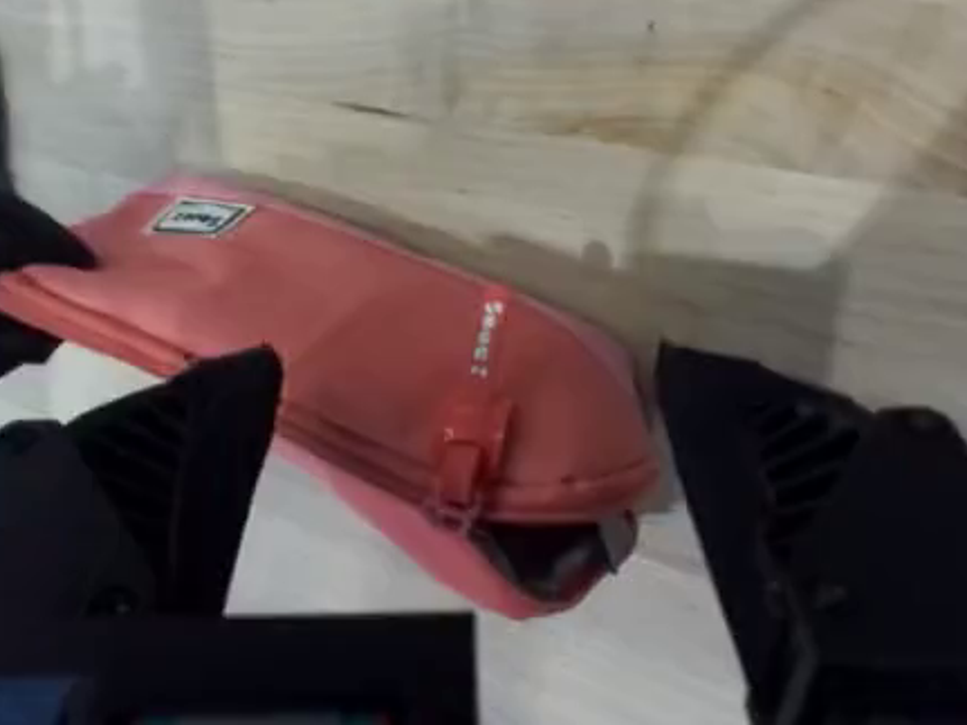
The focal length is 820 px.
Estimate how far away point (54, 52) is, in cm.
36.3
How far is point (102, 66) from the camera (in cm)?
35.0
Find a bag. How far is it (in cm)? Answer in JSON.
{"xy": [461, 411], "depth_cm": 21.1}
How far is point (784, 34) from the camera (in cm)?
22.4
